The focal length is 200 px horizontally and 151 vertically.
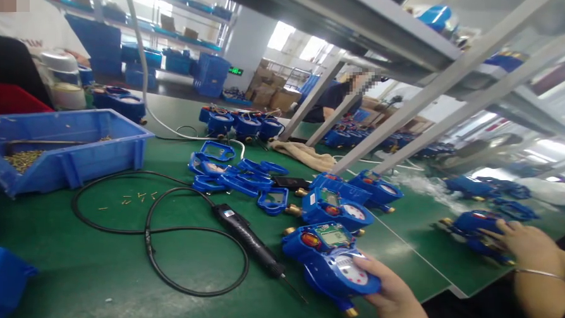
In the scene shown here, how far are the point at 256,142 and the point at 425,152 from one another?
4.798 feet

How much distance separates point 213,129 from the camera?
70.4 cm

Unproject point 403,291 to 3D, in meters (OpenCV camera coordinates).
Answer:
(0.171, 0.253, 0.310)

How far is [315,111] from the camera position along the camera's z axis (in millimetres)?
1942

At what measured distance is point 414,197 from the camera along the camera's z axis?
1.03 m

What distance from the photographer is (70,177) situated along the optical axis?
10.72 inches

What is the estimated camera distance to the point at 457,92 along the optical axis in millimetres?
701

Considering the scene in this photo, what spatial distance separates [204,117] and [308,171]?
46.2cm

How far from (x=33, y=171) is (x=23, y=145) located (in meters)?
0.16

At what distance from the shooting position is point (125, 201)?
320 mm

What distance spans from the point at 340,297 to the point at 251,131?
66.9 cm

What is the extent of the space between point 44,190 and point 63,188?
2.9 cm

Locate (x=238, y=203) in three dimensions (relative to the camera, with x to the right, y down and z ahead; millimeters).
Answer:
(-105, 142, 468)

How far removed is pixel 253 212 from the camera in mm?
458

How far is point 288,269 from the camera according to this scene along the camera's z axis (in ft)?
1.14

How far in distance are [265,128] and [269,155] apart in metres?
0.18

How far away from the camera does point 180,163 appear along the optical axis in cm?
56.7

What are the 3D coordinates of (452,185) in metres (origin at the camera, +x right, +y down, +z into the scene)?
(0.905, 0.213, 1.388)
